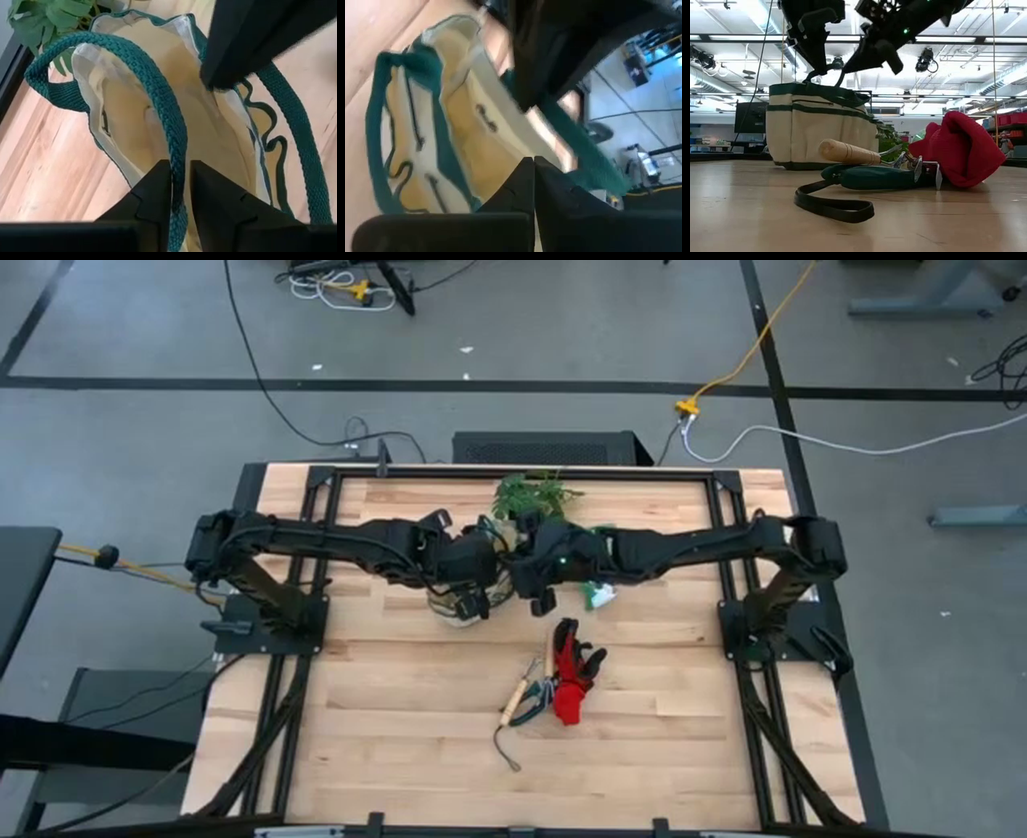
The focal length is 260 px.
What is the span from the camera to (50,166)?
1.089 ft

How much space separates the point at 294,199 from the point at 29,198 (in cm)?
31.8

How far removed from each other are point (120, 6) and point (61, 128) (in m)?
0.175

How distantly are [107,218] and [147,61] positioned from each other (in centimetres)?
6.5

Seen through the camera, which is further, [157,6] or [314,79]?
[157,6]

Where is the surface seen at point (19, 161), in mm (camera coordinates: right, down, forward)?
(-205, 49, 344)

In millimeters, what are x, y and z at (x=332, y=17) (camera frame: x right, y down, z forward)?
(51, -34, 84)

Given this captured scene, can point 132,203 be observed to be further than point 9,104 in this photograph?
No

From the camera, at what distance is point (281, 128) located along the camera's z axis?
0.276m

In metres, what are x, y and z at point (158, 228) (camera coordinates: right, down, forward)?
(-0.003, 0.025, 0.063)

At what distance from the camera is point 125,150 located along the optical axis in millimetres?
134

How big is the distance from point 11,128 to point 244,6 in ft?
1.210

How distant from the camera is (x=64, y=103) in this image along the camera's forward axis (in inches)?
5.51

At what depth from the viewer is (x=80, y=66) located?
5.07 inches

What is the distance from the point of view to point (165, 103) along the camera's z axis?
101mm

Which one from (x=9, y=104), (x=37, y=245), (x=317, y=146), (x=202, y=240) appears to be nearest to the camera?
(x=37, y=245)

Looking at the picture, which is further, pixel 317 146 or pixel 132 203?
pixel 317 146

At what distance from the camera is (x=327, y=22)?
0.281 feet

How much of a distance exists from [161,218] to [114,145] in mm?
71

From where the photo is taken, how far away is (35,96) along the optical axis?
1.167ft

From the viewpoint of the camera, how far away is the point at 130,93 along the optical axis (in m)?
0.135

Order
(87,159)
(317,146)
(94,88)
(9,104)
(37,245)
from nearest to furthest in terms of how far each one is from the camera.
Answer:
(37,245) → (94,88) → (317,146) → (87,159) → (9,104)

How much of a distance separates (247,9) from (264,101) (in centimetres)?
21.5
